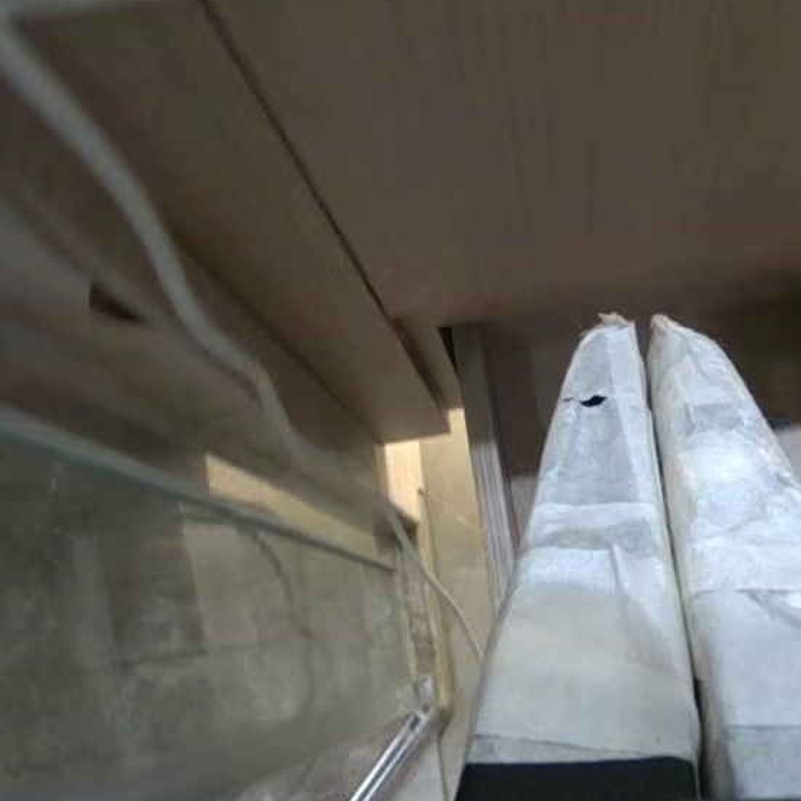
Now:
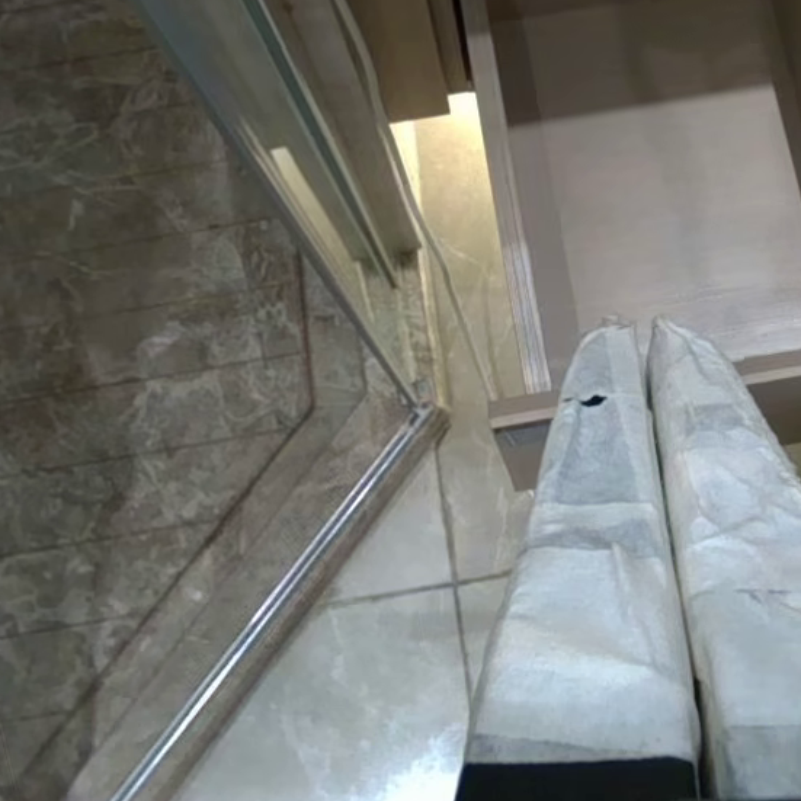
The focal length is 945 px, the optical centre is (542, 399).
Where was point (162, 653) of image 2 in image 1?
out of view
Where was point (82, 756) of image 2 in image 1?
out of view
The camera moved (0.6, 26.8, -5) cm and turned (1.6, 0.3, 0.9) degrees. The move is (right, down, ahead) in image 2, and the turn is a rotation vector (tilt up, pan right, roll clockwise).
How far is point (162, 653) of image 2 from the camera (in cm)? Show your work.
Match in image 1: out of view, so can't triangulate
Depth ≈ 76.9 cm
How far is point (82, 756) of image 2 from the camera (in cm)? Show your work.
Match in image 1: out of view, so can't triangulate
Depth ≈ 75.2 cm
